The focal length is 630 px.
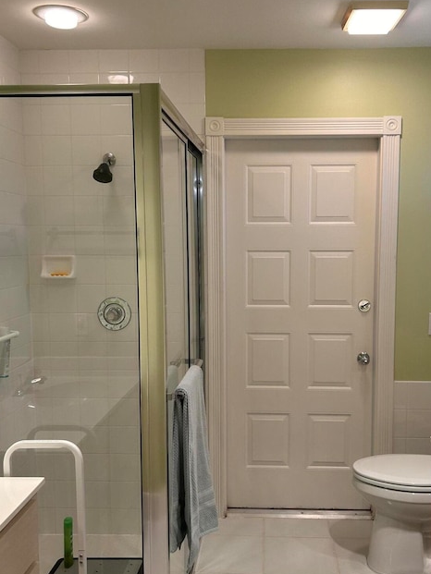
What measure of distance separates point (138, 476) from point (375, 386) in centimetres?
155

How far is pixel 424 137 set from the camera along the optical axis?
311 centimetres

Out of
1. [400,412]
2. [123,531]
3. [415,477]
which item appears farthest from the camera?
[400,412]

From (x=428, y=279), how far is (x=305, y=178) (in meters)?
0.82

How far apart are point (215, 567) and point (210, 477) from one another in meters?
0.65

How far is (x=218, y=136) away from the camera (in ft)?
10.5

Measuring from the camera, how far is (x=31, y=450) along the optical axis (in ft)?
8.05

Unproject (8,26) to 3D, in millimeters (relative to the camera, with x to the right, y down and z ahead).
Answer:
(-905, -1144, 2823)

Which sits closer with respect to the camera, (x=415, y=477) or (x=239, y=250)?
(x=415, y=477)

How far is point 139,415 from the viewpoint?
2136 millimetres

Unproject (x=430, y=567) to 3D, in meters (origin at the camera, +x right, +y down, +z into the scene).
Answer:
(0.98, 1.28, 2.78)

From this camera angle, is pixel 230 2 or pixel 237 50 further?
pixel 237 50

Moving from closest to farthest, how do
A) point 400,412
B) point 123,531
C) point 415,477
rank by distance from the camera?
point 123,531 < point 415,477 < point 400,412

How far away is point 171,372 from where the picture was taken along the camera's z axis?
228 centimetres

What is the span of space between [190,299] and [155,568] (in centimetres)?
115

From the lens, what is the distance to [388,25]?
8.65 feet

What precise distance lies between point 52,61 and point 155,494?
7.25ft

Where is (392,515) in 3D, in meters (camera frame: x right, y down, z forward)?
(0.79, 1.02, 2.75)

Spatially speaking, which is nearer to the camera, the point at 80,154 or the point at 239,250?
the point at 80,154

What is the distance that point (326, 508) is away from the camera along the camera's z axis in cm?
342

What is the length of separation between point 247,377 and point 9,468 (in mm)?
1723

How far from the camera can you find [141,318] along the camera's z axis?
2082mm

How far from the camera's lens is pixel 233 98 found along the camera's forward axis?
10.4 ft
